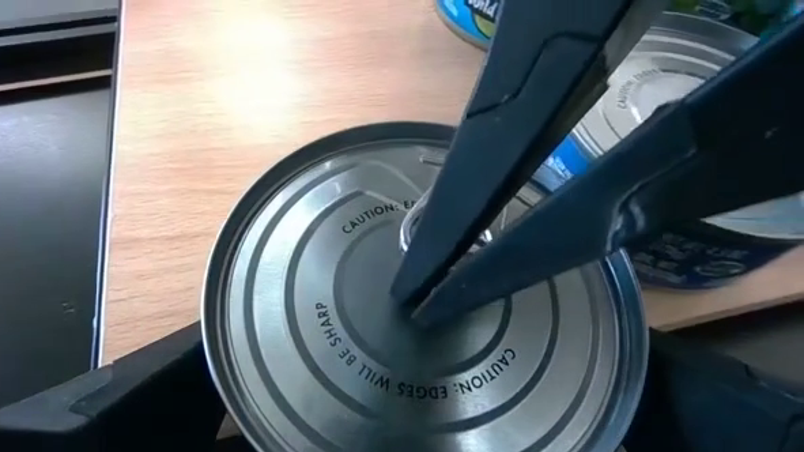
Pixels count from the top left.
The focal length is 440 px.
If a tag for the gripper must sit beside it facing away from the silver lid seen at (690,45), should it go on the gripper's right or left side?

Left.

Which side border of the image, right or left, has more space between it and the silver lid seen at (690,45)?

Left.

